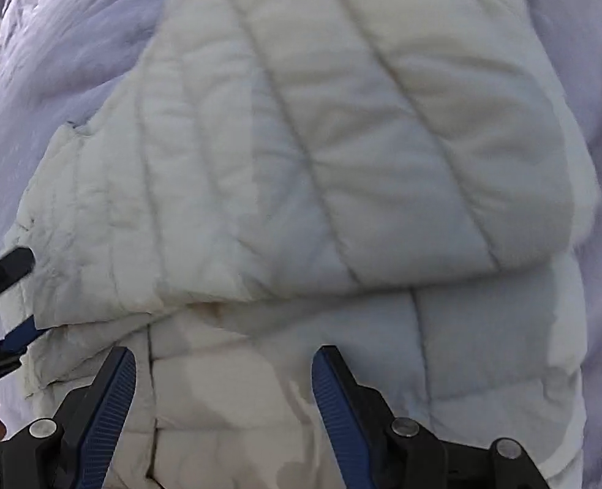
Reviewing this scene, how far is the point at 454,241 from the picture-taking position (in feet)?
0.36

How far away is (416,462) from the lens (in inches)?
2.63

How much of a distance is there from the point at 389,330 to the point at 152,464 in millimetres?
143

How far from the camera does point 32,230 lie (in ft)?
0.96

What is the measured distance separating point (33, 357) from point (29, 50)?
2.738 ft

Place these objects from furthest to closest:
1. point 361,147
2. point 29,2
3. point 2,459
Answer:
point 29,2
point 361,147
point 2,459

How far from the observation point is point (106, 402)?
0.269 feet

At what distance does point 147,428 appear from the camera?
0.564 ft

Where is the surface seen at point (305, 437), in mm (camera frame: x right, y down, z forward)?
(4, 69, 125)

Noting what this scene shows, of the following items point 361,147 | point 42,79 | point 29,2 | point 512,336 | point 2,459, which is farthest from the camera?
point 29,2

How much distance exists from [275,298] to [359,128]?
7.1 centimetres

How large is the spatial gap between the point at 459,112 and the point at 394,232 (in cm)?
4.5

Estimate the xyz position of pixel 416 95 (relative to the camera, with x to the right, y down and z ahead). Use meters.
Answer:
(0.042, -0.051, 0.122)

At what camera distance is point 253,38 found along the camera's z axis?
17.0 cm

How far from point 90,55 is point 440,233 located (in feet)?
1.41

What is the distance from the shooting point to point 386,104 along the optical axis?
129 mm

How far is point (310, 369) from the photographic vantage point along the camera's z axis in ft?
0.43

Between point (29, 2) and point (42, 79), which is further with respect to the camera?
point (29, 2)

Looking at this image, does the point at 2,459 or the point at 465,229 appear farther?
the point at 465,229

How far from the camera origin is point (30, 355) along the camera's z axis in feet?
0.85

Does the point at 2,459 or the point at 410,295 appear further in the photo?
the point at 410,295

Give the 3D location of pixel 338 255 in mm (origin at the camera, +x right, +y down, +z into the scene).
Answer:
(13, 4, 128)
